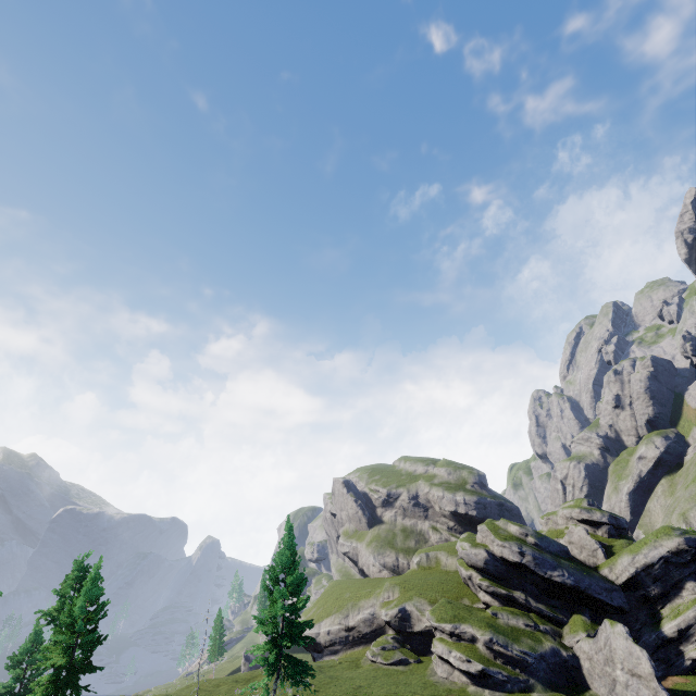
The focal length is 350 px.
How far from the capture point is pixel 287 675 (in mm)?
25000

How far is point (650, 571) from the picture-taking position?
40.8 meters

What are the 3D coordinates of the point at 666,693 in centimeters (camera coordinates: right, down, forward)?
(2826, 3068, 3092)

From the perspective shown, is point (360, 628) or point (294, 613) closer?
point (294, 613)

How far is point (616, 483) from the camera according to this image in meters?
74.5

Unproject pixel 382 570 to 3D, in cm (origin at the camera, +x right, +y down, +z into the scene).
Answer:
(637, 4134, 6469)

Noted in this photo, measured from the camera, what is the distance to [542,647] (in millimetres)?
37875

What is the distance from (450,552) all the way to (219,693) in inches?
1488

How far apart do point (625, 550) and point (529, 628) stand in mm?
16174

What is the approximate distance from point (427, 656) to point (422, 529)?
2704 cm

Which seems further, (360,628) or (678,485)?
(678,485)

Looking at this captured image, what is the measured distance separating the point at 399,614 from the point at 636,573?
2959 cm

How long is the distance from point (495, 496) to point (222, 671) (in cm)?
6716

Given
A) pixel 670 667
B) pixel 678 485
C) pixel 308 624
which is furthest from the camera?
pixel 678 485

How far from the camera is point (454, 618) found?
41188 millimetres

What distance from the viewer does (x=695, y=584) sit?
1535 inches

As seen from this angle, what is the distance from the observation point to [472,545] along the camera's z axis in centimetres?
4781

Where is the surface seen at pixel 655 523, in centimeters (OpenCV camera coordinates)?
(5793, 3312, 6562)

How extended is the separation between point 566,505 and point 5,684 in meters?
76.2

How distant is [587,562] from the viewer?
1834 inches

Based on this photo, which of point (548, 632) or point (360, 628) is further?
point (360, 628)

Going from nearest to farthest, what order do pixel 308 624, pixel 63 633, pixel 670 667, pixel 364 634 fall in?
pixel 308 624, pixel 63 633, pixel 670 667, pixel 364 634

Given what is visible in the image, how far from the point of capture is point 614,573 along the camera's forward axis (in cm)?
4281
